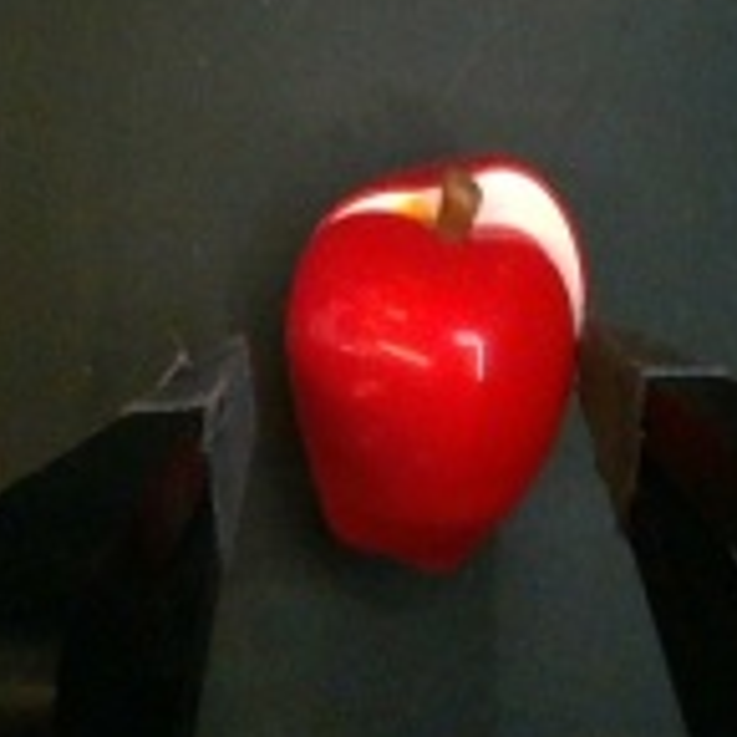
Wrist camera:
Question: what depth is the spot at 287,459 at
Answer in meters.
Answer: Roughly 0.189 meters.

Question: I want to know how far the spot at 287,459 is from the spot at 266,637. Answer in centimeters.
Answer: ~3.1 centimeters

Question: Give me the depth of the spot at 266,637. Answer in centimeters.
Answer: Estimated at 19.0 centimeters.

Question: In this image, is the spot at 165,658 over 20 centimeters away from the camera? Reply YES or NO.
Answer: NO

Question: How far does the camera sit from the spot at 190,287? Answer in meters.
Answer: The depth is 0.185 meters.

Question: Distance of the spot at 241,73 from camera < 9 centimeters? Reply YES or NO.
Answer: NO

